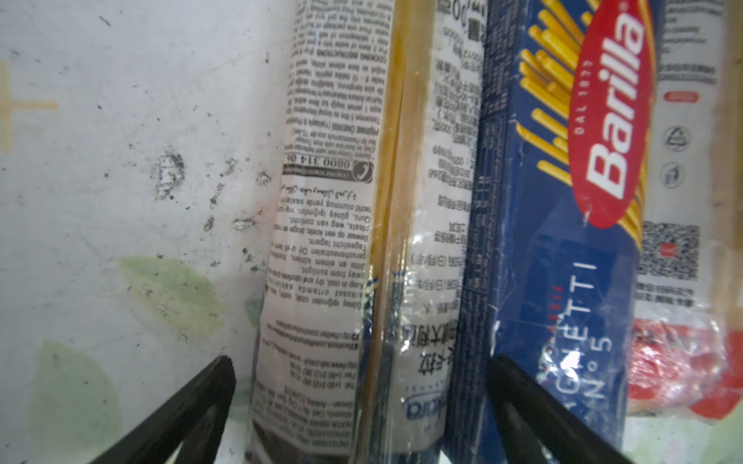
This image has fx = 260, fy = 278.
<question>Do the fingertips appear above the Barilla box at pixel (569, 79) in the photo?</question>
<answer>no</answer>
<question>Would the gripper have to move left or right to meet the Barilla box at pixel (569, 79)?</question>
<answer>right</answer>
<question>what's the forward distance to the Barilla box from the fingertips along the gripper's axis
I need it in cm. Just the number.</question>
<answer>4.4</answer>
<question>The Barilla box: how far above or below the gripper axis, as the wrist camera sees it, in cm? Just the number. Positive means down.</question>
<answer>-8.9</answer>
